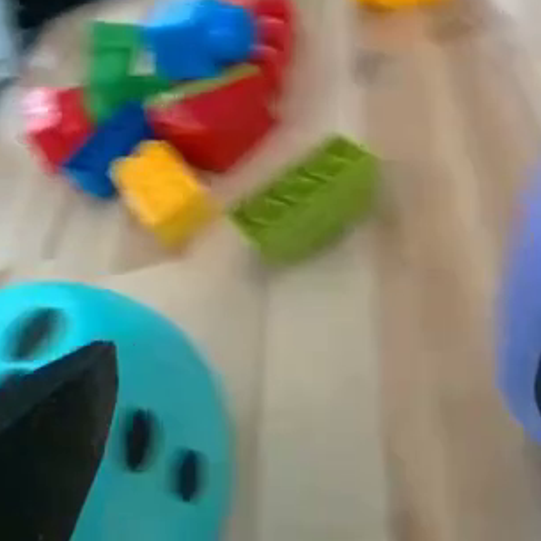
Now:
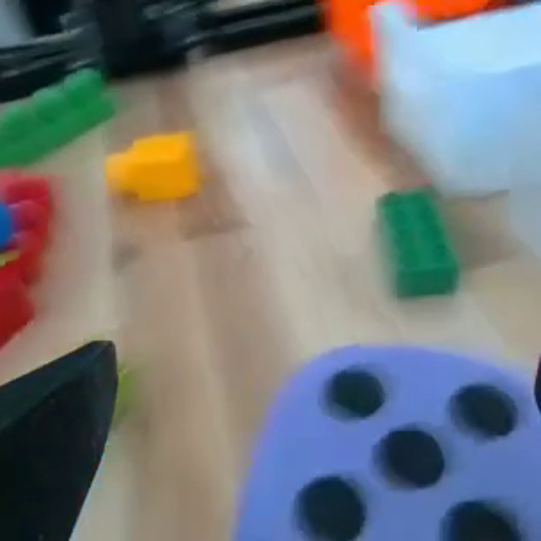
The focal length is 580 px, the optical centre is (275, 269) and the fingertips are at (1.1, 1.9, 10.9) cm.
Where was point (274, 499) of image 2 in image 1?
out of view
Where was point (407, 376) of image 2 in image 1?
out of view
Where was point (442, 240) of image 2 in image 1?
out of view
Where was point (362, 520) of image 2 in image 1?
out of view
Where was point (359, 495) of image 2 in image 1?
out of view
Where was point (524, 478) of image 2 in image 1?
out of view
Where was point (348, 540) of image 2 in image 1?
out of view
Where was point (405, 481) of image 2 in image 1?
out of view
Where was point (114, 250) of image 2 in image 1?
[354, 63]
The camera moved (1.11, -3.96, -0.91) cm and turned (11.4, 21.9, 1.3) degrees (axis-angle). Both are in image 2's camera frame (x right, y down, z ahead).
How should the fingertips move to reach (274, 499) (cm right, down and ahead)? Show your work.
Same point in image 1: out of view, so can't triangulate
Depth ≈ 14.0 cm
Right of the camera = (x - centre x) · depth / focal length = (274 - 275) · 14.0 / 580 = 0.0 cm
Down from the camera = (y - centre y) · depth / focal length = (499 - 269) · 14.0 / 580 = 5.6 cm
Offset = (right, down, depth) - fingertips = (0.0, 5.6, 14.0) - (1.1, 1.9, 10.9) = (-1.1, 3.7, 3.1) cm
If I closed now, would that point be between the fingertips? no
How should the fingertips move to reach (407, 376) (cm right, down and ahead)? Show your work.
Same point in image 1: out of view, so can't triangulate
Depth ≈ 15.9 cm
Right of the camera = (x - centre x) · depth / focal length = (407 - 275) · 15.9 / 580 = 3.6 cm
Down from the camera = (y - centre y) · depth / focal length = (376 - 269) · 15.9 / 580 = 2.9 cm
Offset = (right, down, depth) - fingertips = (3.6, 2.9, 15.9) - (1.1, 1.9, 10.9) = (2.5, 1.0, 5.0) cm
If I closed now, would that point be between the fingertips? no
